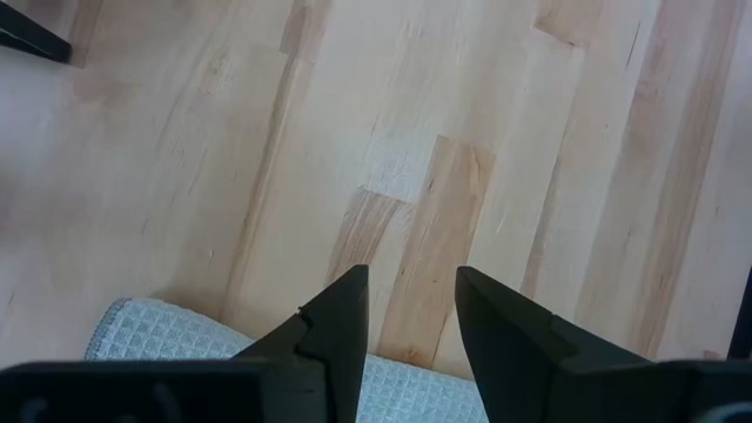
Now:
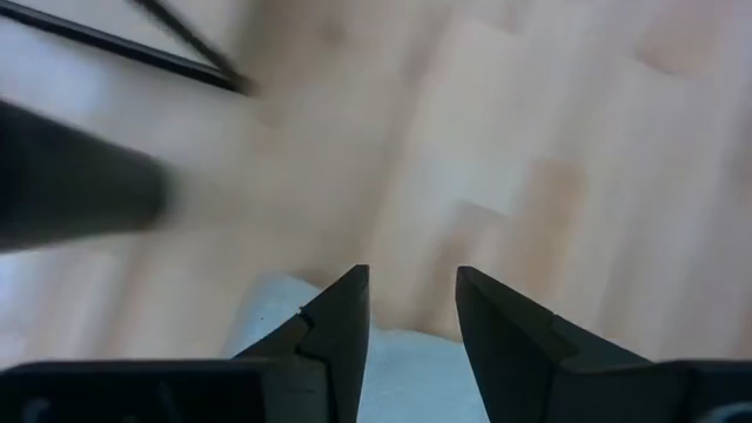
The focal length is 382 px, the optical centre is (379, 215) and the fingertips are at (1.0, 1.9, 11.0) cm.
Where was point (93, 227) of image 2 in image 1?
out of view
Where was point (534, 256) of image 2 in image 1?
[444, 251]
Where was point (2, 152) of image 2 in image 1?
out of view
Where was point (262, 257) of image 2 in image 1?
[107, 277]
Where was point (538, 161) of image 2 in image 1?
[443, 143]
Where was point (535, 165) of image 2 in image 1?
[440, 147]
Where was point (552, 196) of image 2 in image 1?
[460, 182]
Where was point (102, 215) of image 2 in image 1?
out of view
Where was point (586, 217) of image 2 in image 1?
[496, 204]
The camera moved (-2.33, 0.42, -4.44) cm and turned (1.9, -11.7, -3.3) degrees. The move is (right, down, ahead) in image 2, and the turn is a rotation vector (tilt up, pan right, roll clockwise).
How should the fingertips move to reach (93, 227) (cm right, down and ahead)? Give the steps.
Same point in image 1: out of view, so can't triangulate
Estimated depth ≈ 21.3 cm
Right of the camera ≈ -16.2 cm
Down from the camera ≈ 0.7 cm
Offset = (right, down, depth) − fingertips = (-16.2, 0.7, 21.3) − (1.0, 1.9, 11.0) = (-17.2, -1.2, 10.3) cm
Between the fingers? no
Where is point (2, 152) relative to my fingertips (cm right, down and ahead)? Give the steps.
Same point in image 1: out of view, so can't triangulate
Estimated depth ≈ 14.8 cm
Right of the camera ≈ -14.8 cm
Down from the camera ≈ -2.5 cm
Offset = (right, down, depth) − fingertips = (-14.8, -2.5, 14.8) − (1.0, 1.9, 11.0) = (-15.8, -4.4, 3.8) cm
Between the fingers? no
